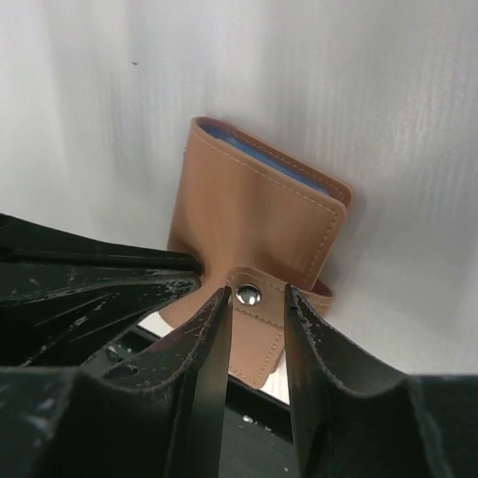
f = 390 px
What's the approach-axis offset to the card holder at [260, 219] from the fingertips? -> The card holder at [260, 219] is 0.023 m ahead.
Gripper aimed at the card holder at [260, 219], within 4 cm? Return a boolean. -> true
